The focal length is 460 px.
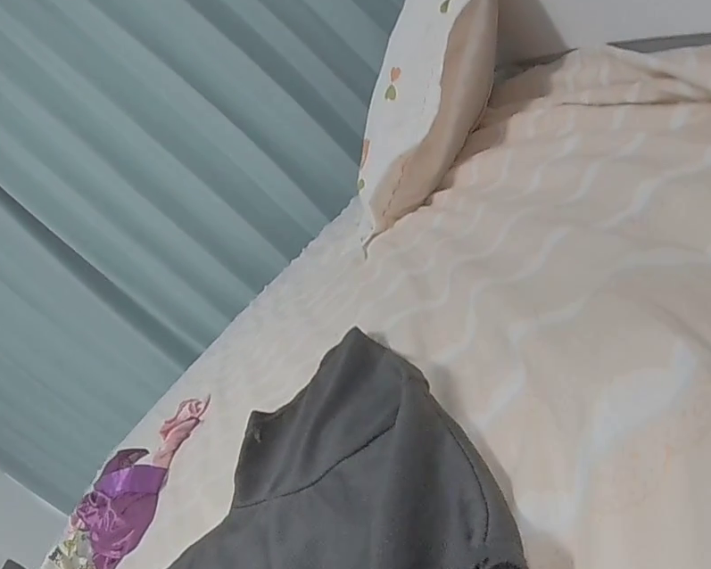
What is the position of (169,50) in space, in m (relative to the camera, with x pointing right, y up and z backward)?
(-0.630, 0.808, -1.490)

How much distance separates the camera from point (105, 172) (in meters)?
1.66

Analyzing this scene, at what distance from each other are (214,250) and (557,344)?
66.68 inches

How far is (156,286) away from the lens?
181.8 centimetres

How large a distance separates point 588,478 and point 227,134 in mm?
1667

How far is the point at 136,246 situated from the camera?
1.76 meters

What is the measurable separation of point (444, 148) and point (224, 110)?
120.4 cm

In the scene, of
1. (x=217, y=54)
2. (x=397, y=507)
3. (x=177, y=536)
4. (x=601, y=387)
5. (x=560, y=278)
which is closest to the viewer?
(x=601, y=387)

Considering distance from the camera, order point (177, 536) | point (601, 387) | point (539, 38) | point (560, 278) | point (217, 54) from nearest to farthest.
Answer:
point (601, 387) < point (560, 278) < point (177, 536) < point (539, 38) < point (217, 54)

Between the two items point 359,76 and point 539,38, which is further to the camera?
point 359,76

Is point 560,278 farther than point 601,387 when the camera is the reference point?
Yes

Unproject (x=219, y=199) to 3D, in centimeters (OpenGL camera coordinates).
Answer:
(-48.9, 31.6, -167.8)

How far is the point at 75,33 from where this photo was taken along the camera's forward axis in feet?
4.80

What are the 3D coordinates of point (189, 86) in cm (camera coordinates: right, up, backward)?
(-56.6, 69.0, -153.7)

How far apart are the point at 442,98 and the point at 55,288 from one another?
1885 millimetres

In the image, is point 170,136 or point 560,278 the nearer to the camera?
point 560,278

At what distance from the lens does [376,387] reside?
0.28 metres

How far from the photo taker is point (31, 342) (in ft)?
6.33

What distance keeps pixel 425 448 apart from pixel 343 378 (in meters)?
0.13

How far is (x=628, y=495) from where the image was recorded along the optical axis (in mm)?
103

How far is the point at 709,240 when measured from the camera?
0.567ft

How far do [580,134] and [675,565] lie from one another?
1.270 feet

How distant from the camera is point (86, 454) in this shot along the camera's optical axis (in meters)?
2.16
